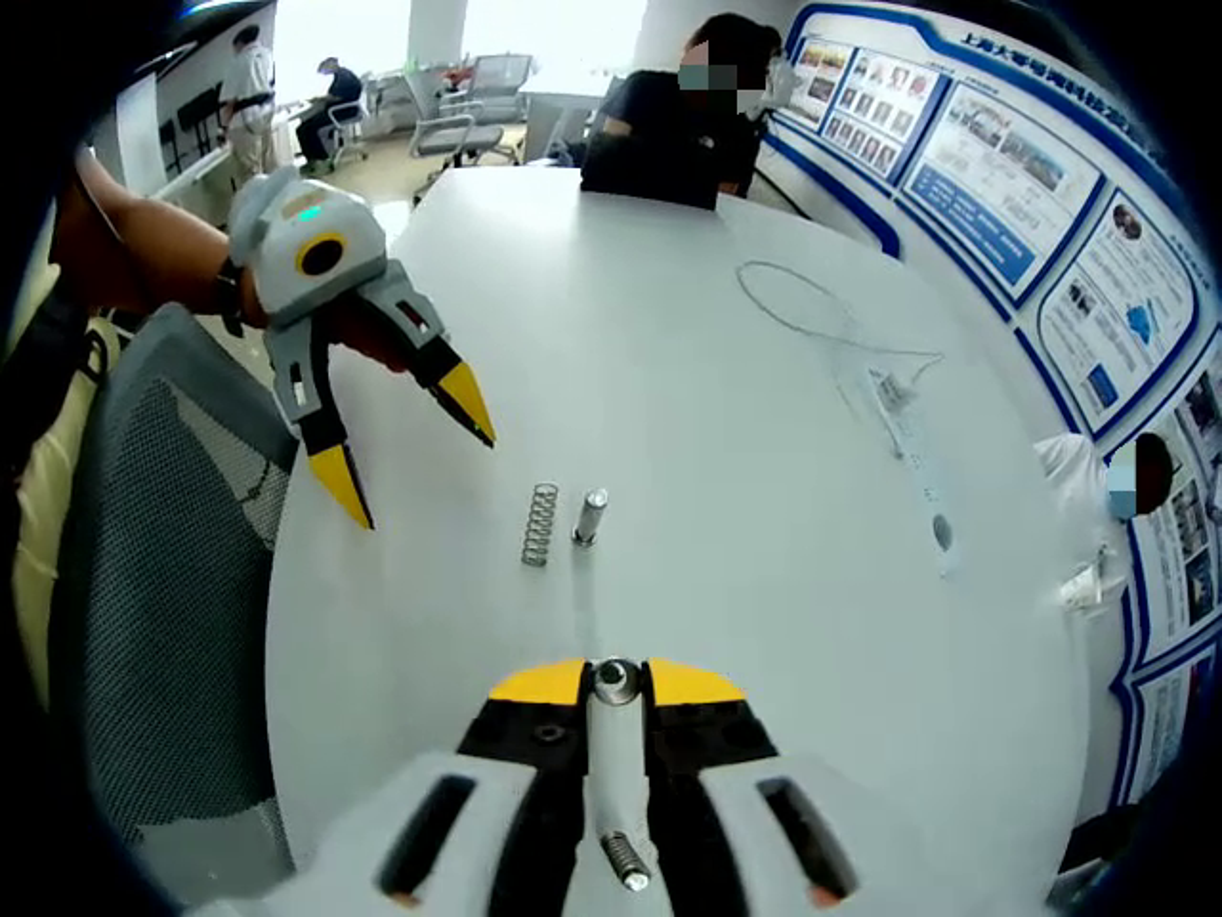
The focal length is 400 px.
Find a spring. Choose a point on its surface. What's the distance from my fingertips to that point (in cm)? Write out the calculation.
Where the fingertips would meet: at (630, 655), depth ≈ 12.5 cm
Spring: at (537, 543), depth ≈ 24.4 cm
Ahead = object depth − fingertip depth = 24.4 − 12.5 = 11.9 cm
Right of the fingertips ≈ -5.4 cm
Down from the fingertips ≈ -1.7 cm
Total distance = √(ahead² + right² + down²) = √(11.9² + (-5.4)² + (-1.7)²) = 13.2 cm
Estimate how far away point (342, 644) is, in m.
0.187
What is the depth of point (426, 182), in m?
1.945
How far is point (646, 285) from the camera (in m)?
0.403
